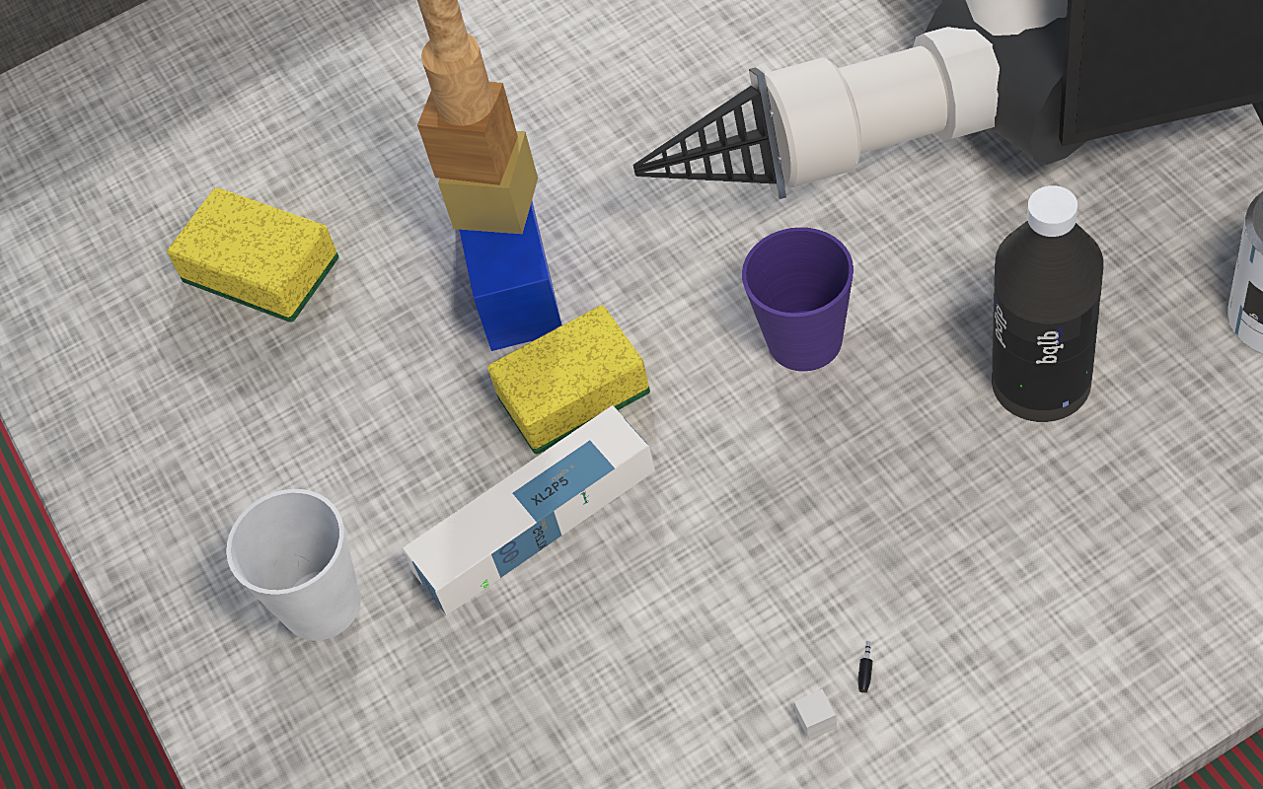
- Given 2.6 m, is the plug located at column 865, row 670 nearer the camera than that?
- Yes.
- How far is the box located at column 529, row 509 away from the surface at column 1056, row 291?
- It comes to 0.4 m.
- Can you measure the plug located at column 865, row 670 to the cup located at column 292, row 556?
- Straight line: 0.4 m.
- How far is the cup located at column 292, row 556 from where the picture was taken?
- Approximately 1.4 m.
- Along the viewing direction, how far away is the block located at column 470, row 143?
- Its depth is about 1.4 m.
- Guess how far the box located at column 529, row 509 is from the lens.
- Roughly 1.3 m from the viewpoint.
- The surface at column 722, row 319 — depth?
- Its depth is about 1.5 m.
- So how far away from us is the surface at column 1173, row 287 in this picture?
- Somewhere near 1.4 m.
